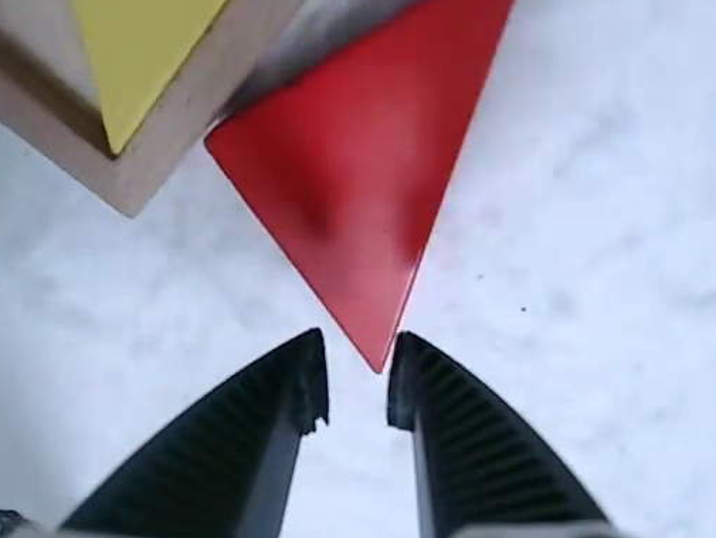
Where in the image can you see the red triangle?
(370, 185)

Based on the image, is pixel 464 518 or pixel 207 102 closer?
pixel 464 518

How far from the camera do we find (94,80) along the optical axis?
130 millimetres

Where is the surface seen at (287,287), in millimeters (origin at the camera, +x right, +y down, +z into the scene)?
(-17, 5, 158)

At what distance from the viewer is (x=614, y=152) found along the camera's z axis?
0.135m

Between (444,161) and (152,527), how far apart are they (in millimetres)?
83

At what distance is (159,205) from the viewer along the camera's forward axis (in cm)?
14.8

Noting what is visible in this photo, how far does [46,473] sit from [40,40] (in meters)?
0.137

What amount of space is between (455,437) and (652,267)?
0.244ft

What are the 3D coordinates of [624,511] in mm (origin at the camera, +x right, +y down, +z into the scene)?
(77, 70, 191)

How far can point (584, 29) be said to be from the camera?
0.401 ft

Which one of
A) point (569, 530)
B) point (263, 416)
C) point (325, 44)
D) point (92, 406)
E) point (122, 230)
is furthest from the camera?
point (92, 406)

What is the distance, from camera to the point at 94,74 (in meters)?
0.130

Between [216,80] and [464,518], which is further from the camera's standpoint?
[216,80]

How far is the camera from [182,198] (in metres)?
0.147

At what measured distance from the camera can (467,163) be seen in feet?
0.451

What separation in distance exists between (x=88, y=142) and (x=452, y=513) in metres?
0.104

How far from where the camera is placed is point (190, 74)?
12.8 centimetres
